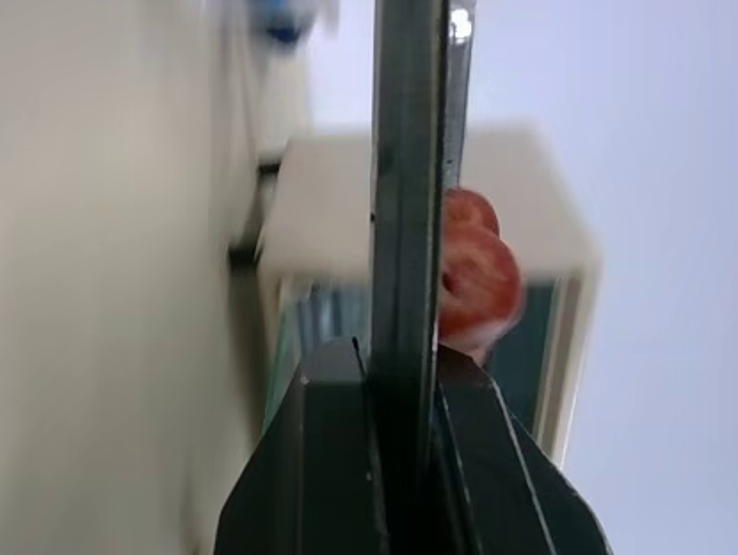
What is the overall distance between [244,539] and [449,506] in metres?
0.018

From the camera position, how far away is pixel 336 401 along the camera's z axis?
0.224 feet

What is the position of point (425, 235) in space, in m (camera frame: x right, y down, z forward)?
(0.005, -0.004, 0.064)

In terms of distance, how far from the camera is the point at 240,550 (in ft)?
0.196

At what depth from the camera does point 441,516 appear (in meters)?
0.062

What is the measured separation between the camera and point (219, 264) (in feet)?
0.977

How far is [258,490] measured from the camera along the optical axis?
0.206 feet

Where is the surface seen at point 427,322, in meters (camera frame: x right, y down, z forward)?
(0.005, 0.004, 0.066)

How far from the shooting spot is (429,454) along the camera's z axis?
67 millimetres

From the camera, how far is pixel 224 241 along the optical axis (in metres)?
0.311

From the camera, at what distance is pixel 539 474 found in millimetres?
65

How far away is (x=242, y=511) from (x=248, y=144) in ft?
0.992

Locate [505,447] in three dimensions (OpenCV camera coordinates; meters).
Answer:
(0.013, 0.016, 0.066)

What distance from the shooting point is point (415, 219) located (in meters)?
0.063
